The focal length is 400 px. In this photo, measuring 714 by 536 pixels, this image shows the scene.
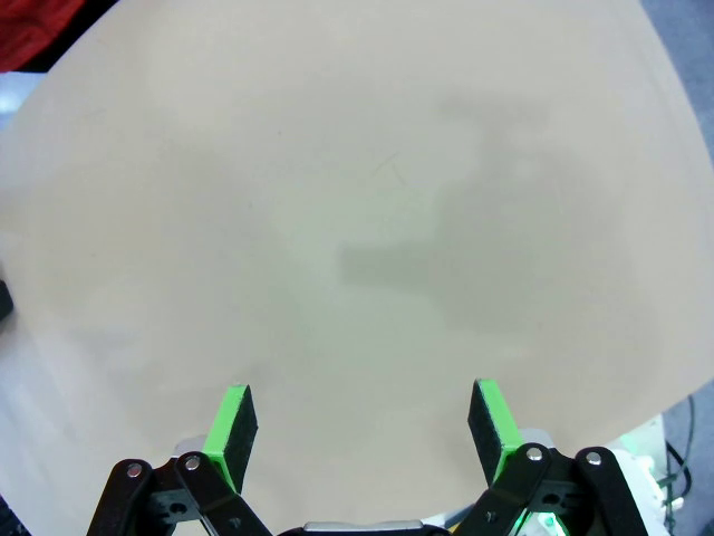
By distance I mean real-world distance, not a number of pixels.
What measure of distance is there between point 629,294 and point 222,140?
0.352 meters

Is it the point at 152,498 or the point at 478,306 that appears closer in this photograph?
the point at 152,498

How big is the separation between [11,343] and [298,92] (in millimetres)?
477

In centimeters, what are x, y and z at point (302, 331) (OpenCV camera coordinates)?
(-4.3, 4.4, 32.1)

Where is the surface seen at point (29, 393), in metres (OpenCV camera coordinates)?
(-0.439, 0.157, 0.398)

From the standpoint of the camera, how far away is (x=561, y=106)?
0.257 m

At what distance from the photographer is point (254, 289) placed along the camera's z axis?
319 mm

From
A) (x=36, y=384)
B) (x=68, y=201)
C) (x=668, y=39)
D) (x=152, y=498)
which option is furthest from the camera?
(x=36, y=384)

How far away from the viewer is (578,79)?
0.820ft

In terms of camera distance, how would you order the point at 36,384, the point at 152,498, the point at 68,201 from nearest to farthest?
the point at 152,498 → the point at 68,201 → the point at 36,384

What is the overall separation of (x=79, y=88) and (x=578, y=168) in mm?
454

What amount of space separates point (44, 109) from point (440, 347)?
1.517 ft

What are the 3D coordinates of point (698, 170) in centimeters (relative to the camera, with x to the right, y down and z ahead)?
(29.1, -9.0, 24.6)

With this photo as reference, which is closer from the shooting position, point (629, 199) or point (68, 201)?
point (629, 199)

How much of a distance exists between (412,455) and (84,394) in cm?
36.5

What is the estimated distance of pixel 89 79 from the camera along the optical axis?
0.982 feet

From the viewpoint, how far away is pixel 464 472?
0.332m

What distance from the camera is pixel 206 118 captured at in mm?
294

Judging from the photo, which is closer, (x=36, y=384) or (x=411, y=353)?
(x=411, y=353)

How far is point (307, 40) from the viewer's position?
10.69 inches

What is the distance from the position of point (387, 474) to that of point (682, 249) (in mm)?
330

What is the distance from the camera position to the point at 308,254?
30.7 cm

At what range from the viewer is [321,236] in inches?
11.91
